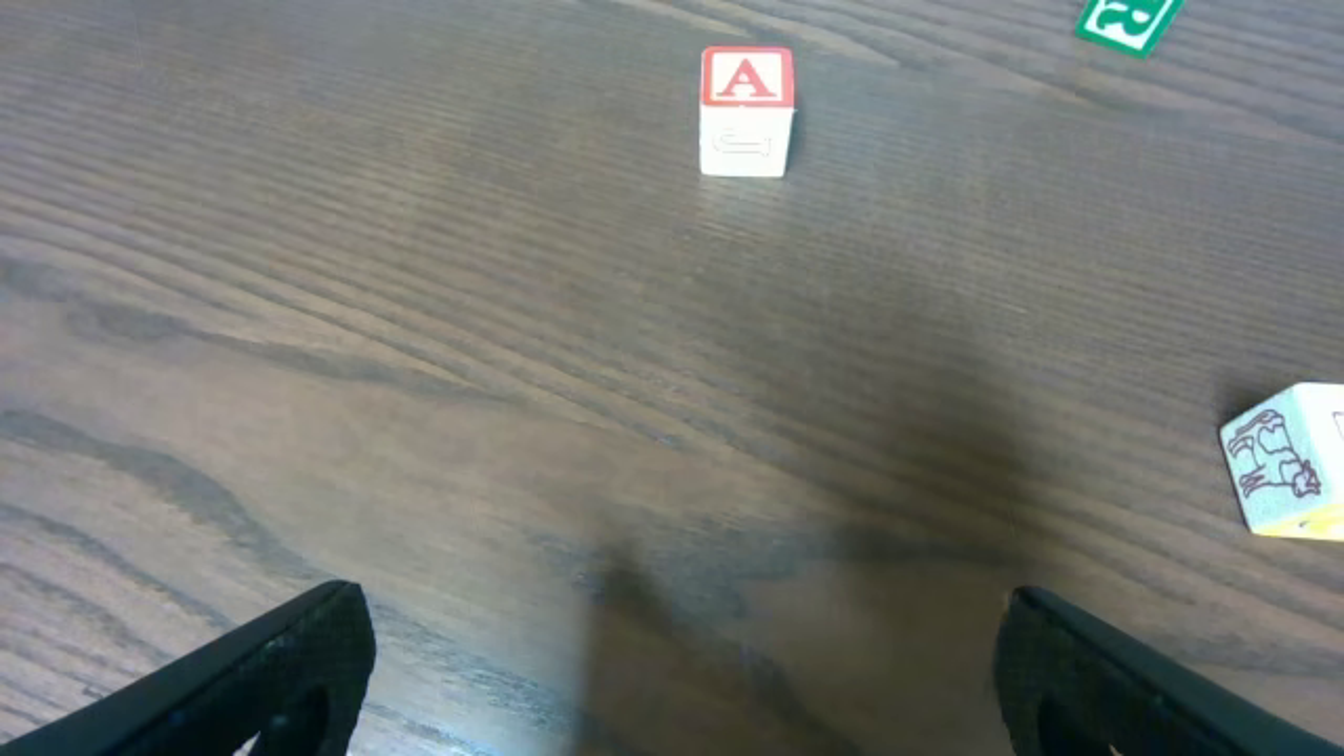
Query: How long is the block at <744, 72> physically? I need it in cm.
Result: around 4.1 cm
